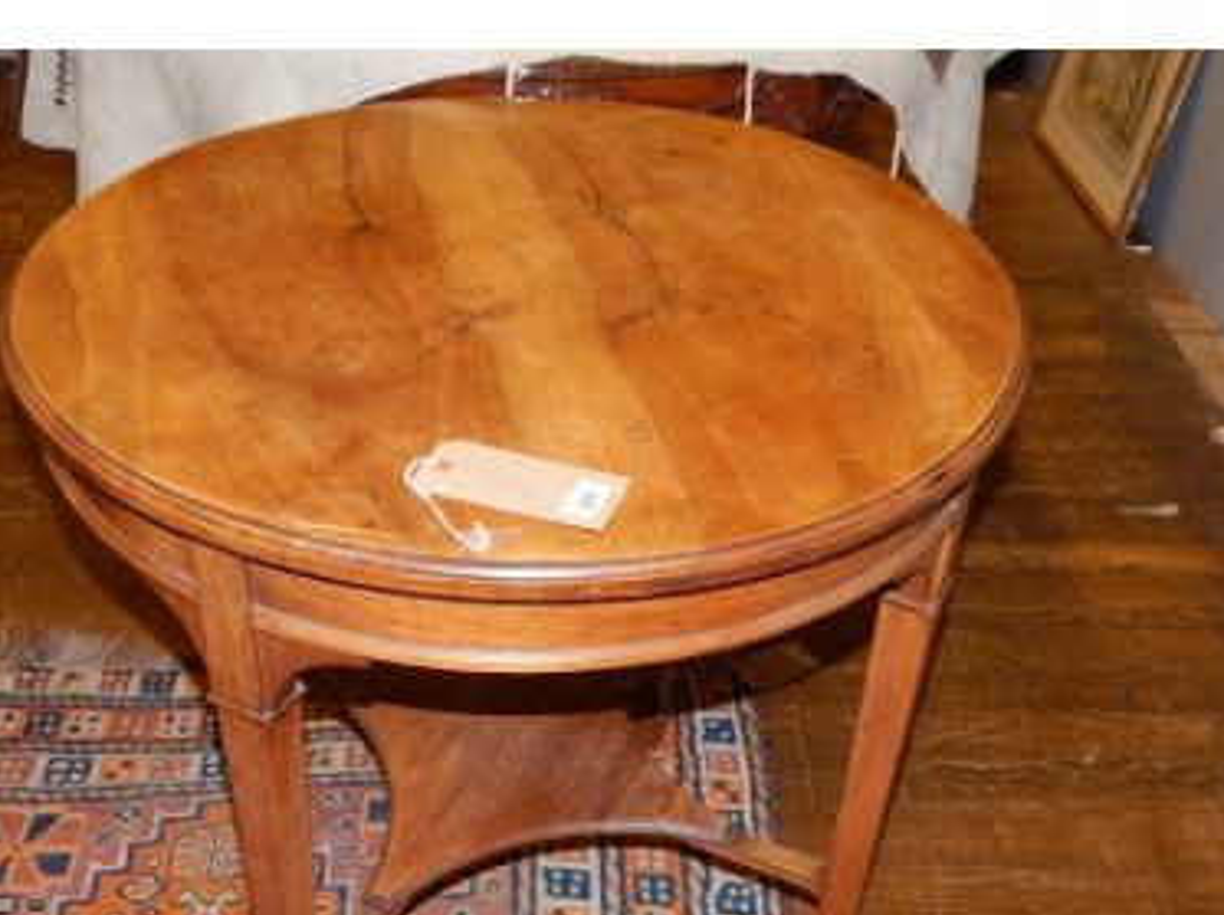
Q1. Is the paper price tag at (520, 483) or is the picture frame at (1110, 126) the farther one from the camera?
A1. The picture frame.

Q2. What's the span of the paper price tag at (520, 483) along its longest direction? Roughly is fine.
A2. 0.1 m.

